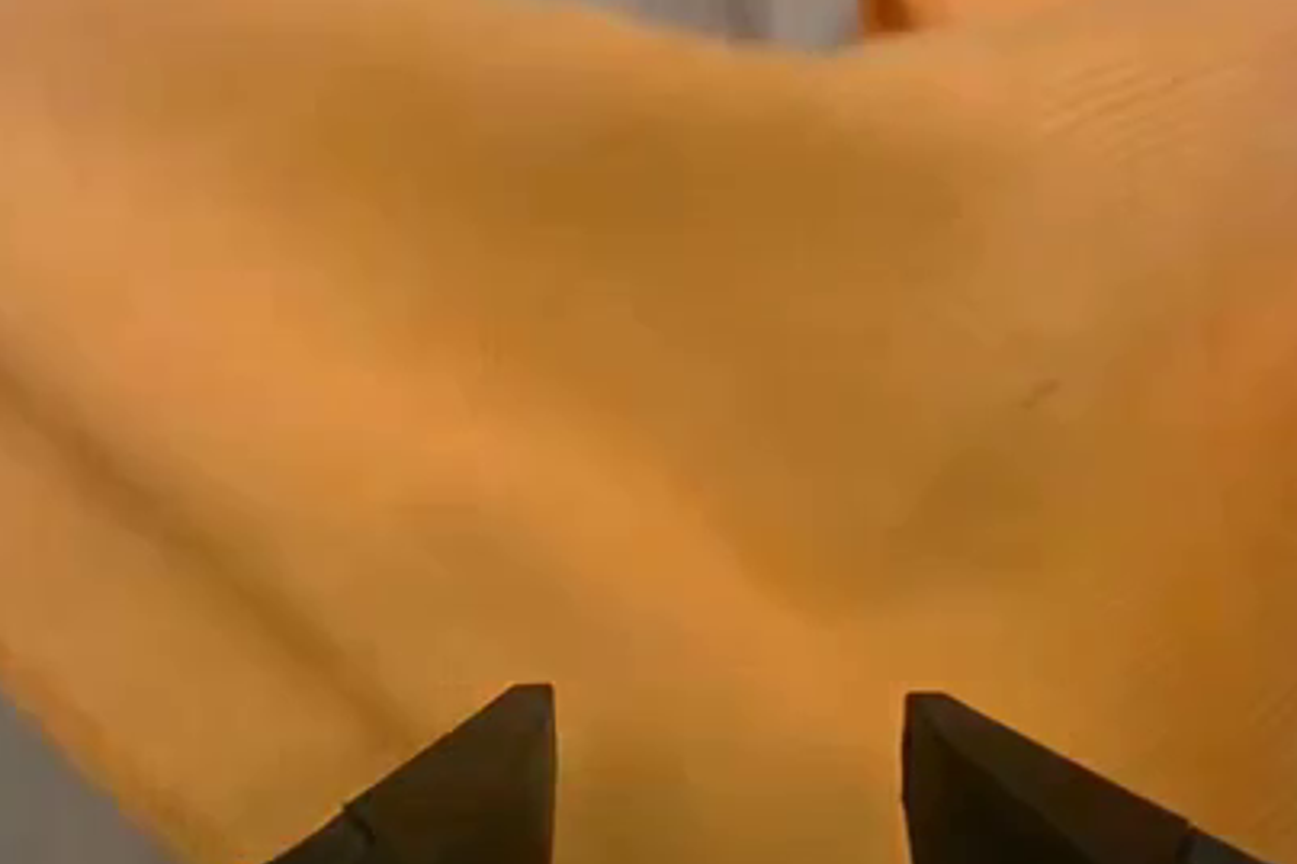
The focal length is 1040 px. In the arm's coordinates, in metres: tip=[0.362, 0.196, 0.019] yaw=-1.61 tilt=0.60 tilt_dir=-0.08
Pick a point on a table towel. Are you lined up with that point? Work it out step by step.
Table towel: pixel (698, 605)
Spot straight below the gripper: (730, 726)
Error right in the picture ≈ -0.004 m
Error up in the picture ≈ 0.014 m
Picture right, in the arm's axes = (cos(yaw), sin(yaw)) = (cos(-1.61), sin(-1.61)) = (-0.039, -0.999)
Picture up, in the arm's axes = (-sin(yaw), cos(yaw)) = (0.999, -0.039)
Move = error right × picture right + error up × picture up = -0.004 × (-0.039, -0.999) + 0.014 × (0.999, -0.039) = (0.014, 0.003) m
Target = tip + move = (0.362, 0.196) + (0.014, 0.003) = (0.376, 0.199) m
Length of the move = √(0.014² + 0.003²) = 0.014 m
Lined up (within 0.02 m)? 0.014 < 0.02, so yes
